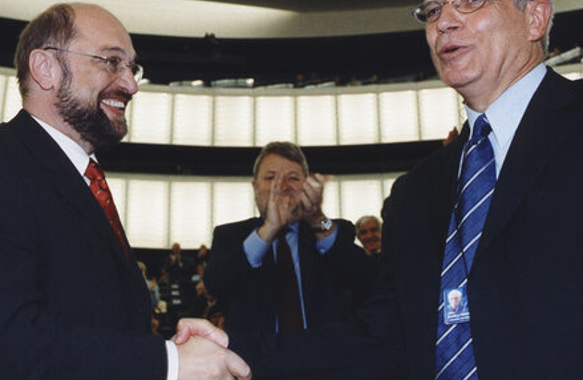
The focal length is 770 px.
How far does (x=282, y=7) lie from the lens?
649 inches

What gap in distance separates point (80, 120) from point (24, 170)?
1.18 ft

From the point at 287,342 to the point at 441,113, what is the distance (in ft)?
44.8

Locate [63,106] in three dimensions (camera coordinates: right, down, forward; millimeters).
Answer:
(-624, -226, 2062)

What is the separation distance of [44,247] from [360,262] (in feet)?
7.05

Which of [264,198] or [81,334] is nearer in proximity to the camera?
[81,334]

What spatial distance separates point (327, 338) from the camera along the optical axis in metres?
2.01

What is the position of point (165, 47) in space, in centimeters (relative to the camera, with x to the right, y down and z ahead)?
(-264, -298, 1588)

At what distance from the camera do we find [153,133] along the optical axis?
50.1ft

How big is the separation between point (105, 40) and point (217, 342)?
0.90 m

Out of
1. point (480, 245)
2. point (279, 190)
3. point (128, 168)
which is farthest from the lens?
point (128, 168)

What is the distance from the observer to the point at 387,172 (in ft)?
50.8

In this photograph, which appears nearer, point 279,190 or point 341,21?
point 279,190

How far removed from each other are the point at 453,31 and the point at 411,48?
49.3ft

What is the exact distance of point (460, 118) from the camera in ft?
49.1

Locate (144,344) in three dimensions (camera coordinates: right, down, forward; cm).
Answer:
(-32, 33, 163)

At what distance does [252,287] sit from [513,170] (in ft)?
7.68

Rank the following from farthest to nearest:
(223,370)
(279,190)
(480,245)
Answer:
(279,190), (223,370), (480,245)

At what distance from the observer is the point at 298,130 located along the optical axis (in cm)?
1573

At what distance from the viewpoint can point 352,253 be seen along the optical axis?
366 cm

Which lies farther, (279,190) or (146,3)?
(146,3)

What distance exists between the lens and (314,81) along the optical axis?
16.4 m

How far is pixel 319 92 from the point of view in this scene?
15.9 m
